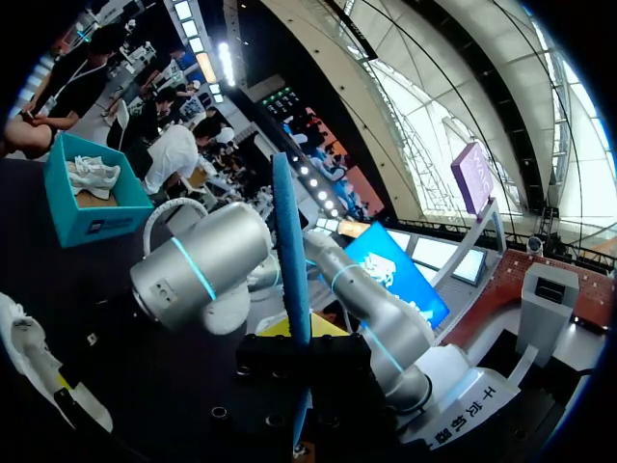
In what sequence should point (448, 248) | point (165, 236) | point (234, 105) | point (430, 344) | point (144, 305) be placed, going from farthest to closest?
point (234, 105) → point (448, 248) → point (165, 236) → point (430, 344) → point (144, 305)

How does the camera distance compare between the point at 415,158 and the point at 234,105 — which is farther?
the point at 234,105

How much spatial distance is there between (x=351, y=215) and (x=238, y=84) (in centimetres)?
618.0

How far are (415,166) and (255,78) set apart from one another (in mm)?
6149

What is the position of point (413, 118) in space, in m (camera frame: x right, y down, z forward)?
(2.947, -3.269, 4.413)

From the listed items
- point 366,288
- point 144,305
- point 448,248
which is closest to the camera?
point 144,305

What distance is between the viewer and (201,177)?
178.9 centimetres

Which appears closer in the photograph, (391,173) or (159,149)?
(159,149)

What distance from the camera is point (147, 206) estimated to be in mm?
534

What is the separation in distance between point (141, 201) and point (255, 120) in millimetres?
6967

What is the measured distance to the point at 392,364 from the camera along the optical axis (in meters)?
0.269

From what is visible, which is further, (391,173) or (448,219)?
(391,173)

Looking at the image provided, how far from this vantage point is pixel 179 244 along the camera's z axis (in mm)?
195

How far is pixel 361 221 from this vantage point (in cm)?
681.8

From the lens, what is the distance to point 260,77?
5491 millimetres

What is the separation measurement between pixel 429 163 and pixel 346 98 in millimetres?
3050

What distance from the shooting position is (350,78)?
4.693 m

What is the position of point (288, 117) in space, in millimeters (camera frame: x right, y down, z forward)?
(-611, -4007, 6043)

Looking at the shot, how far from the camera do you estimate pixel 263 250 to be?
0.260m

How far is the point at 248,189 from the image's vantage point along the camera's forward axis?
524.0 cm

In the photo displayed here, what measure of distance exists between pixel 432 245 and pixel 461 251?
176.2 cm

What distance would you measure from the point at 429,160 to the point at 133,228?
19.834 ft

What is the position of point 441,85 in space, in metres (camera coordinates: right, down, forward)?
(3.133, -3.517, 2.980)
